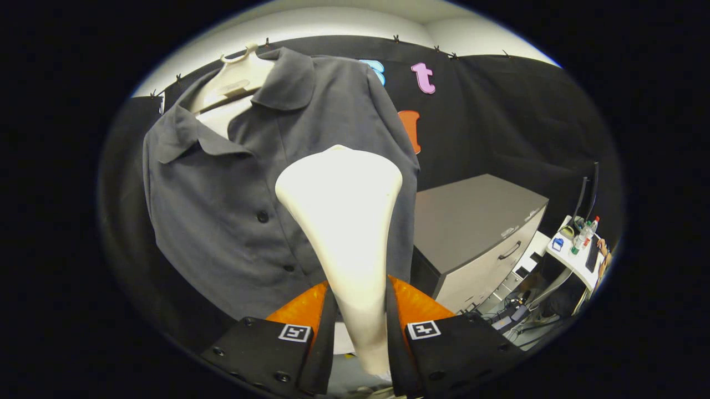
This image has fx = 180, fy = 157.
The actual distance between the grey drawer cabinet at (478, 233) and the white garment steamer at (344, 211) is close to 36 cm.
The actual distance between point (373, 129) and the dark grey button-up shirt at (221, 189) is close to 23 cm.
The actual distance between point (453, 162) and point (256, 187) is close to 135 cm.
